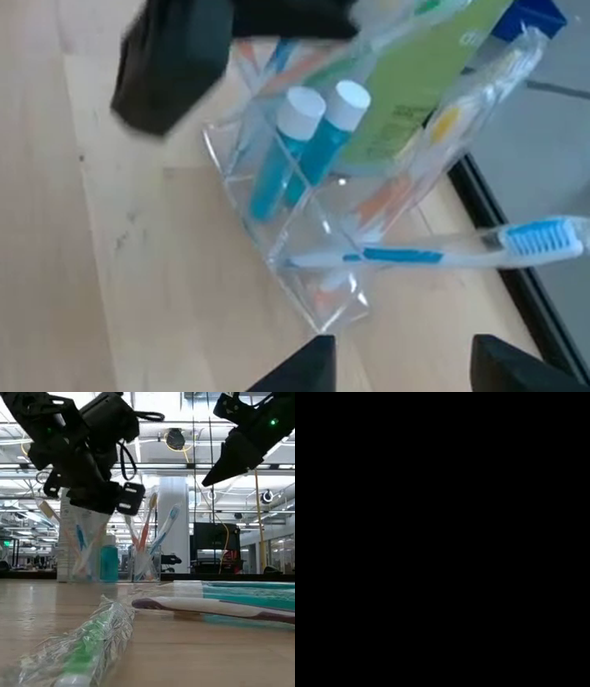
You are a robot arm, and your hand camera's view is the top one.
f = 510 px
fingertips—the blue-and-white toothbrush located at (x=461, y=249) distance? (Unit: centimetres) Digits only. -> 13.1
